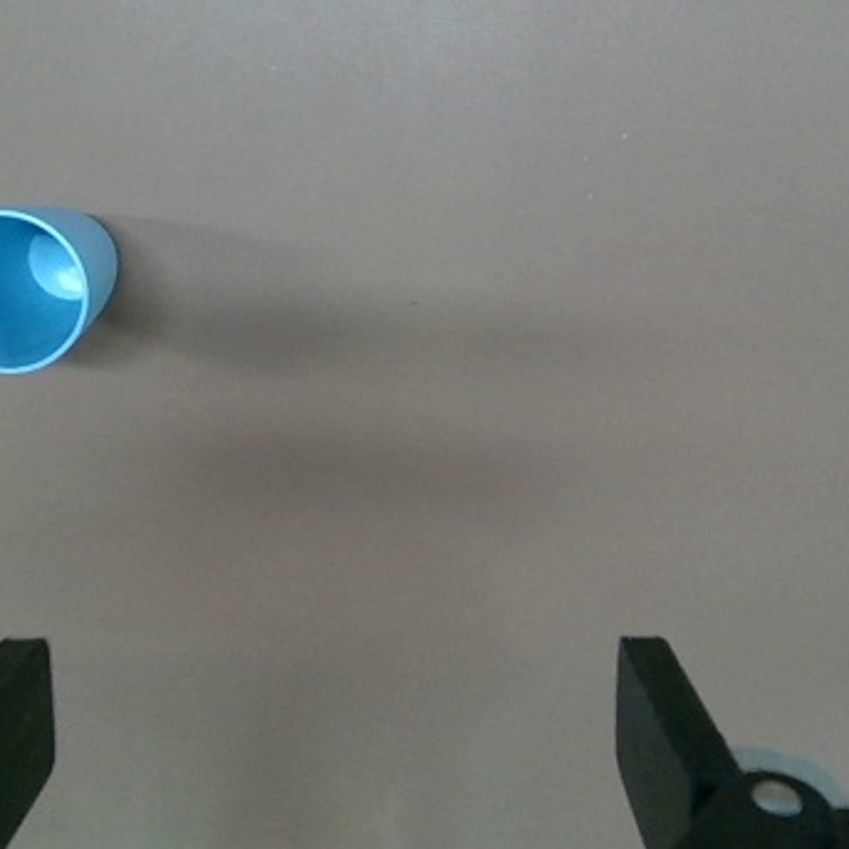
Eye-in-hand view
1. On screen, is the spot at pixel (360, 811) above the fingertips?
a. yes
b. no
b
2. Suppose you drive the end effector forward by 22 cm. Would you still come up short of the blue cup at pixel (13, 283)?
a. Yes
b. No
a
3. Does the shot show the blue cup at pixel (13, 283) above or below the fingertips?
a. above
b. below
a
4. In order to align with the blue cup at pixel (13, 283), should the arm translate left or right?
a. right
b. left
b
